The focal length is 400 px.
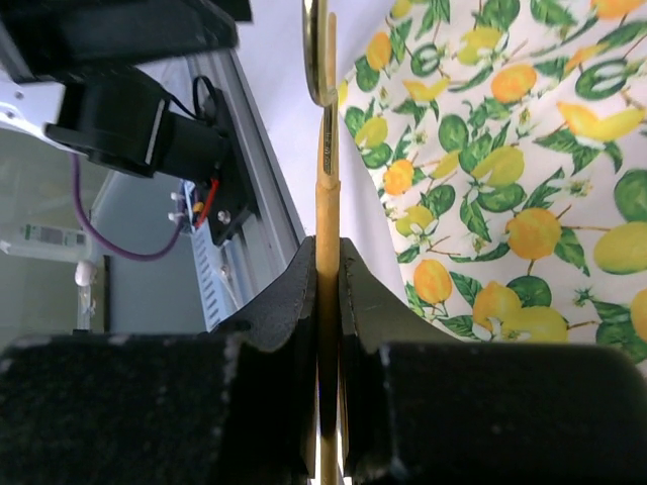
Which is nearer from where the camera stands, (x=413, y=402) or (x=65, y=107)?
(x=413, y=402)

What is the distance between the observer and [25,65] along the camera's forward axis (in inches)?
6.07

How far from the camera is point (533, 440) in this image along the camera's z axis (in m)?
0.036

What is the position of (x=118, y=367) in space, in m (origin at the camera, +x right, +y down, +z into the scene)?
(-0.020, 0.012, 0.038)

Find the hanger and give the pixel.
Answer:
(328, 209)

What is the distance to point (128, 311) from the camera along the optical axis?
60.6cm

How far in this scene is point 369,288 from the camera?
0.105 meters

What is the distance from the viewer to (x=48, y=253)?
77.8 centimetres

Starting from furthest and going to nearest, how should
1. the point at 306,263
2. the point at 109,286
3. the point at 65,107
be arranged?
1. the point at 109,286
2. the point at 65,107
3. the point at 306,263

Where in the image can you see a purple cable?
(127, 254)

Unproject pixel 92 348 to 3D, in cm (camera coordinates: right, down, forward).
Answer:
(-2.3, 1.1, 3.8)

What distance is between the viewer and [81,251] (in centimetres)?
81.1

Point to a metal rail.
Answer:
(258, 136)

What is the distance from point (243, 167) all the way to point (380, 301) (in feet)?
1.021

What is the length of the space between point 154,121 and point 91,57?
0.607 feet

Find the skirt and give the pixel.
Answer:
(485,172)

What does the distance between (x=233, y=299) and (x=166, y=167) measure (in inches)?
5.53

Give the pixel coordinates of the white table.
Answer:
(278, 61)

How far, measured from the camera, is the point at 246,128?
398 millimetres

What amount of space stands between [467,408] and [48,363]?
0.134 ft

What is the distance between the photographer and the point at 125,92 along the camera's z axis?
320 millimetres
